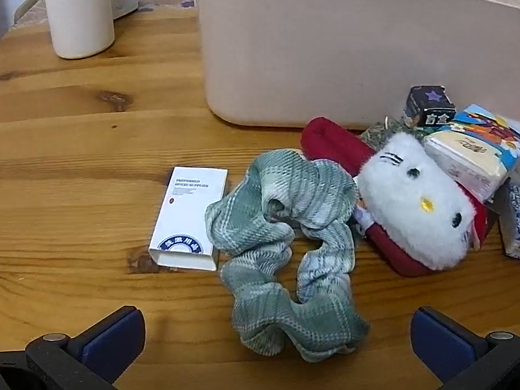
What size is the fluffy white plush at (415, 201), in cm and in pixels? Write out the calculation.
Actual size ~ 6.4 cm
Opposite edges: (373, 156), (465, 255)
Apparent size = sqrt((465 - 373)**2 + (255 - 156)**2) = 135 px
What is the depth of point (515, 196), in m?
0.228
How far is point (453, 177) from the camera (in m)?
0.210
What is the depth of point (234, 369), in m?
0.171
